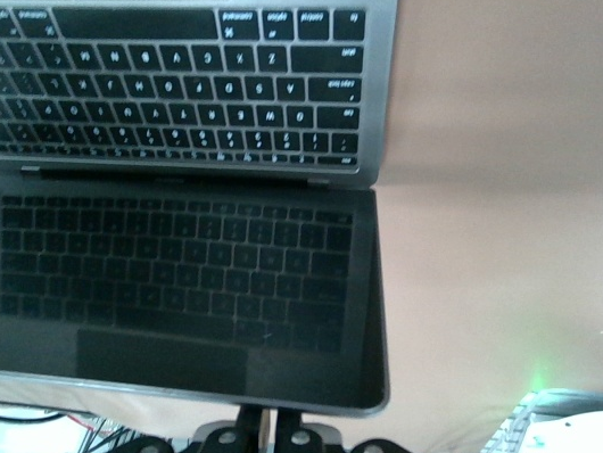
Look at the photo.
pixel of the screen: column 168, row 299
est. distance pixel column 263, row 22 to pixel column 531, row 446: 0.631m
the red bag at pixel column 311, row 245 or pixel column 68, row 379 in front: not in frame
